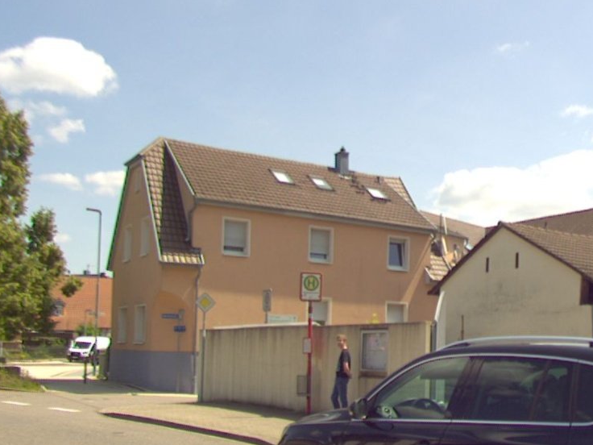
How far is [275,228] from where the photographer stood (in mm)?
32129

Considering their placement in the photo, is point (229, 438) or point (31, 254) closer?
point (229, 438)

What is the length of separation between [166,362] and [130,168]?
8.28 meters

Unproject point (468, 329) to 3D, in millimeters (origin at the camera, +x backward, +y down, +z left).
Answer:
(-26047, 3420, -5728)

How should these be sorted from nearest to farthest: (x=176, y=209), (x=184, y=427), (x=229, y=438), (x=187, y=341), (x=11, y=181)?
(x=229, y=438), (x=184, y=427), (x=187, y=341), (x=176, y=209), (x=11, y=181)

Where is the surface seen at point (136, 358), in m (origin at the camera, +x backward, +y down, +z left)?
(-32.20, 5.16, 6.06)

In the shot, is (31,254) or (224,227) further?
(31,254)

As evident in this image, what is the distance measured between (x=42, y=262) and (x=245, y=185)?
9093 mm

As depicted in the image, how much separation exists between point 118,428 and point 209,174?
59.9 feet

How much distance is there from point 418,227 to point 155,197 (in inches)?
430

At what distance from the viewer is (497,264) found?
25187 mm

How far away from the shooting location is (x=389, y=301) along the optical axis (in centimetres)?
3401

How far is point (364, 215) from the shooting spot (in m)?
34.2

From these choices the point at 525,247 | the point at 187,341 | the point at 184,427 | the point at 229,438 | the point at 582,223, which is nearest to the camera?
the point at 229,438

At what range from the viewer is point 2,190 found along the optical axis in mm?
35710

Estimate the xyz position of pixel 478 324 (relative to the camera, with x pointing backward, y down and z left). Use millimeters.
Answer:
(-25655, 3209, -5981)

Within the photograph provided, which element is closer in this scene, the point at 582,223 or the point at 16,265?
the point at 16,265

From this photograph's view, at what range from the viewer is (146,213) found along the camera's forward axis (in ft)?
106

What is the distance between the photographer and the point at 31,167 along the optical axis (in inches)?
1439

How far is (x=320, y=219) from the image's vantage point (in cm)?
3273

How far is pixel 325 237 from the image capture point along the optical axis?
109ft

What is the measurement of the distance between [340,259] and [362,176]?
7.12 metres

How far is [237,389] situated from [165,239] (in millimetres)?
10767
